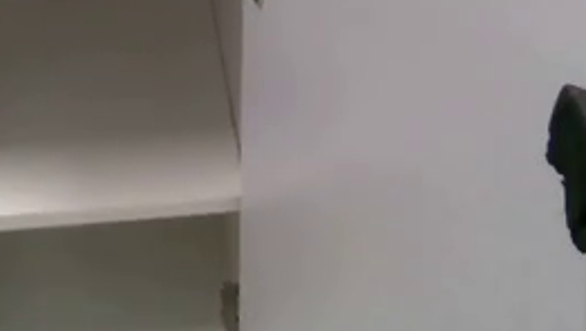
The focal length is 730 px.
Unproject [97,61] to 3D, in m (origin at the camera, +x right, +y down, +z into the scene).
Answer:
(-0.188, -0.099, 0.670)

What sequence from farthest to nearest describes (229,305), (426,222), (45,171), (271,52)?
(229,305) → (45,171) → (271,52) → (426,222)

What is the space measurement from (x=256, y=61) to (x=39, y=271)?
1.538 ft

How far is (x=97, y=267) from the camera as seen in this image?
2.639 ft

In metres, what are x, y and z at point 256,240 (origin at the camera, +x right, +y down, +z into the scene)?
(-0.031, 0.057, 0.553)

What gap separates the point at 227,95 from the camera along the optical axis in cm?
64.2

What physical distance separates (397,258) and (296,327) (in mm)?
200

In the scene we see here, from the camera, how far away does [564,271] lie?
19.9 centimetres

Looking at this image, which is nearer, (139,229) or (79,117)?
(79,117)

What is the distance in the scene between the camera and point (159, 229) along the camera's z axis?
835mm

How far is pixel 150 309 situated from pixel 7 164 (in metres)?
0.272

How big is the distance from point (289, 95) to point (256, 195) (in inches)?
5.42

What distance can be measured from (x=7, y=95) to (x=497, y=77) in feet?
1.720

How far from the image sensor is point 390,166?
0.297 meters

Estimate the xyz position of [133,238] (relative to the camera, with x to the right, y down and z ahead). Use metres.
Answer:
(-0.188, 0.084, 0.830)

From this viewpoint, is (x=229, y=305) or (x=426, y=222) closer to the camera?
(x=426, y=222)

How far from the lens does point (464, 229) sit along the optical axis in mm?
250

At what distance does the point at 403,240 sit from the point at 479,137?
81mm

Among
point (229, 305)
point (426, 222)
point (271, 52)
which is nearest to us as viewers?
point (426, 222)

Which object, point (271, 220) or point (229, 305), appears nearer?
point (271, 220)

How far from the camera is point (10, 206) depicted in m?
0.538

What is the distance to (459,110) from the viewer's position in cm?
23.6

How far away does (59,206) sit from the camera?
54.2 cm
